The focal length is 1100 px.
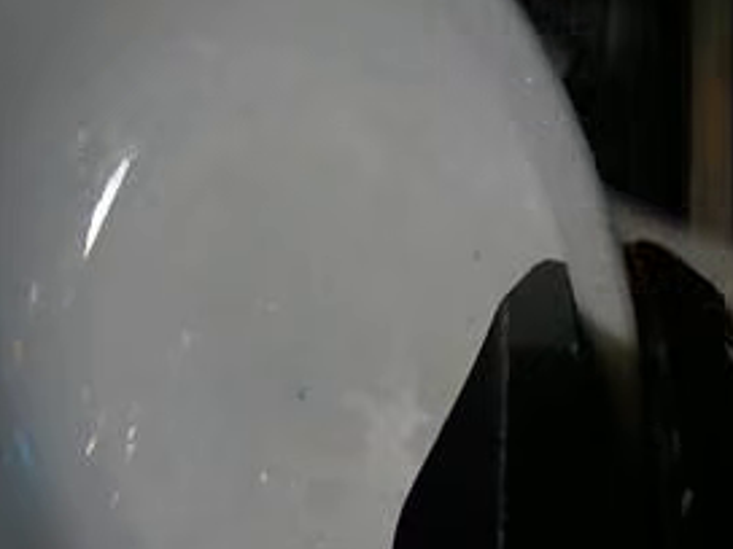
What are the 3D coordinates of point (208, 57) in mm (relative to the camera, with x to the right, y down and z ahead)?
(-20, -28, 141)

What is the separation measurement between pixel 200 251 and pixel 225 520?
0.037 meters

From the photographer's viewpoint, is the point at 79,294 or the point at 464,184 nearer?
the point at 464,184

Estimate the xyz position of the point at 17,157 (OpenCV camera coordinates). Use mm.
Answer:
(-49, -17, 163)

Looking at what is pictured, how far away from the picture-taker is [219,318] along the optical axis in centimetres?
15.2

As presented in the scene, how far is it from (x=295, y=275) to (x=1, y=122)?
0.050m

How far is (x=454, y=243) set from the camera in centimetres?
12.3

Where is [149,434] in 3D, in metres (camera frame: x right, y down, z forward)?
(-0.030, 0.022, 0.163)

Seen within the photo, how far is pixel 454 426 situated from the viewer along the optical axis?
0.270 feet

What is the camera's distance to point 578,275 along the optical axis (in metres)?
0.086

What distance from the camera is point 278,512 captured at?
0.488ft

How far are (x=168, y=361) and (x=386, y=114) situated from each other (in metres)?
0.054

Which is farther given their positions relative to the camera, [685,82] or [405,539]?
[685,82]

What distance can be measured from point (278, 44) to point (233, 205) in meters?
0.024

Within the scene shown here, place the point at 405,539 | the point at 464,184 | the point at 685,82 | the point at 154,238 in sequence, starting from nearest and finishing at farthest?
the point at 405,539, the point at 464,184, the point at 154,238, the point at 685,82

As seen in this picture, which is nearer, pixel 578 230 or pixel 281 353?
pixel 578 230

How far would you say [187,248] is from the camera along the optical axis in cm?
15.4

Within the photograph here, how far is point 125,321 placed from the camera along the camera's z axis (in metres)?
0.164

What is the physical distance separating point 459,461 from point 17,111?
103mm

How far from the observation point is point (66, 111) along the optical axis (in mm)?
157

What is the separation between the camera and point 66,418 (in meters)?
0.171

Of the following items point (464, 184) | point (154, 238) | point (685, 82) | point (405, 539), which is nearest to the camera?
point (405, 539)
